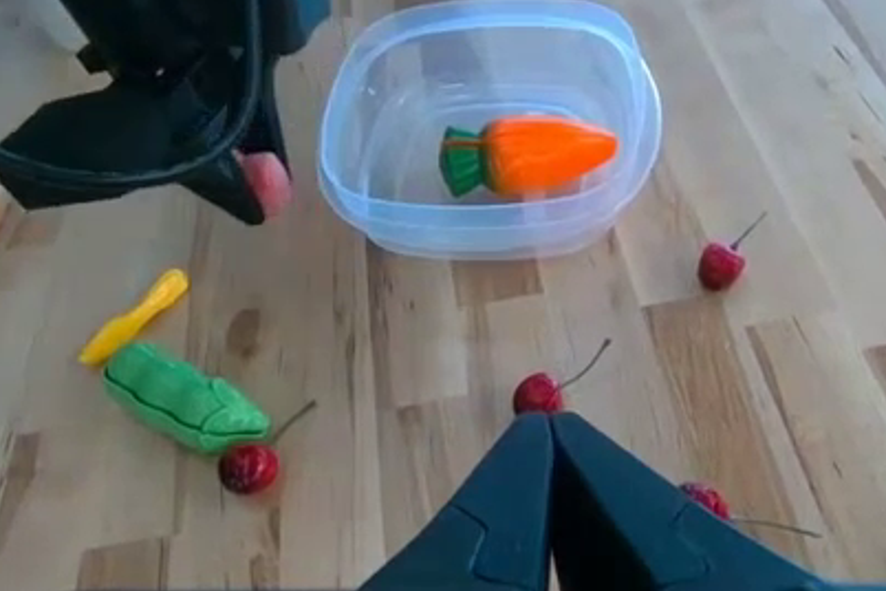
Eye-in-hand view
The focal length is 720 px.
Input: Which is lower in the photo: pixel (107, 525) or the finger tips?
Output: In the photo, pixel (107, 525) appears lower than the finger tips.
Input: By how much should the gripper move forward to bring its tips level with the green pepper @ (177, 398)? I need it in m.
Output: 0.189 m from the fingertips.
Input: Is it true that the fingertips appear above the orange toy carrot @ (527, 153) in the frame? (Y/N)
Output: N.
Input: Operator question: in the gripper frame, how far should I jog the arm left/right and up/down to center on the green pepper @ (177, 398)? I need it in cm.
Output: Go 14.6 cm to the left and 8.7 cm down.
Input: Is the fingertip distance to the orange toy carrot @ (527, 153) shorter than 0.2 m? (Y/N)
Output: N
